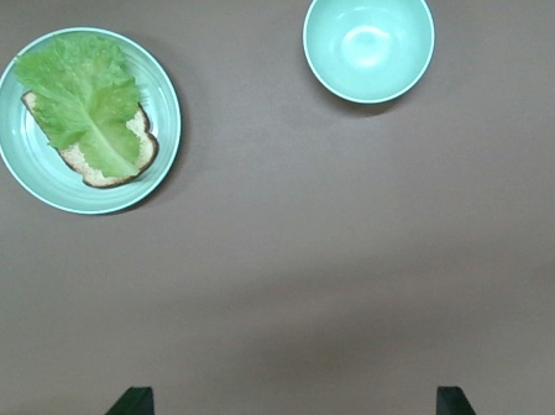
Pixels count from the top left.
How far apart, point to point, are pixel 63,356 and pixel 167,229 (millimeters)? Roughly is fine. About 196 millimetres.
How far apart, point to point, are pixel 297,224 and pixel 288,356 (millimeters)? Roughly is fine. About 158 millimetres.
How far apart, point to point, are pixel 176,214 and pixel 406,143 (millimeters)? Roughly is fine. About 276 millimetres.
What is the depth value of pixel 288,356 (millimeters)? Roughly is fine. About 566 millimetres.
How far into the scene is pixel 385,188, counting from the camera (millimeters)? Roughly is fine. About 546 millimetres.
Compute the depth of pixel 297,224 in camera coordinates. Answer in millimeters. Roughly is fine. About 556 millimetres.
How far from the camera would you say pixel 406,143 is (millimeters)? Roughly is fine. About 541 millimetres.
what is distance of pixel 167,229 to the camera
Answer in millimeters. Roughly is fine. About 566 millimetres.
